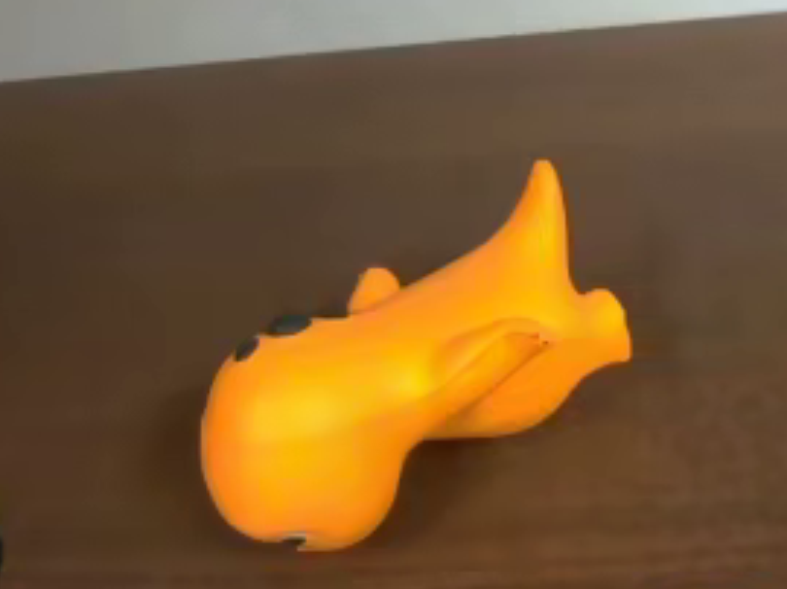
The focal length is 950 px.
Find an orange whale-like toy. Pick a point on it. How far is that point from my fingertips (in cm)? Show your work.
Where the fingertips would meet: at (441, 501), depth ≈ 9.5 cm
Orange whale-like toy: at (456, 354), depth ≈ 28.2 cm
Forward = object depth - fingertip depth = 28.2 - 9.5 = 18.7 cm
Right of the fingertips ≈ 0.2 cm
Down from the fingertips ≈ 2.2 cm
Straight-line distance = sqrt(forward^2 + right^2 + down^2) = sqrt(18.7^2 + 0.2^2 + 2.2^2) = 18.8 cm
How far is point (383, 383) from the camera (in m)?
0.276
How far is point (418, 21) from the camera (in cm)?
62.9
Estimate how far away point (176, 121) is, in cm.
58.2
